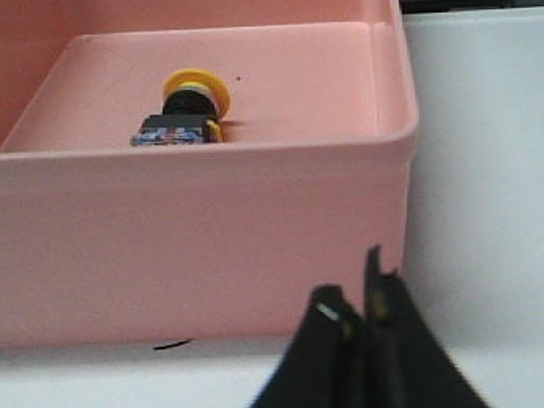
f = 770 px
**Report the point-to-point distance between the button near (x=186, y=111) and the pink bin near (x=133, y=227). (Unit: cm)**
14.8 centimeters

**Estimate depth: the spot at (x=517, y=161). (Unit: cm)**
41.0 centimeters

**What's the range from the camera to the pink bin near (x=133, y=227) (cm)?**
29.0 centimeters

